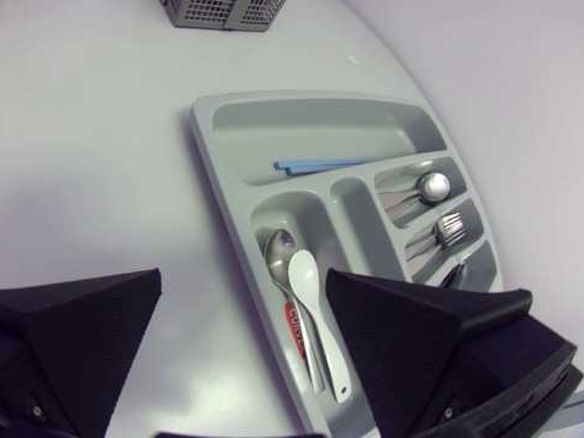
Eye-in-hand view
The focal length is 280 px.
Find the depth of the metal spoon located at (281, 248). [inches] roughly 7.5 in
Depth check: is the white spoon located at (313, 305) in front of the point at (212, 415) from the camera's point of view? no
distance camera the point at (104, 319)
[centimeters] roughly 5.6 cm
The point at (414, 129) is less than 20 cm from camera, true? no
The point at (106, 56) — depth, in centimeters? roughly 18.7 cm
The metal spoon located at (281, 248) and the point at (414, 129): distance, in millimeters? roughly 314 mm
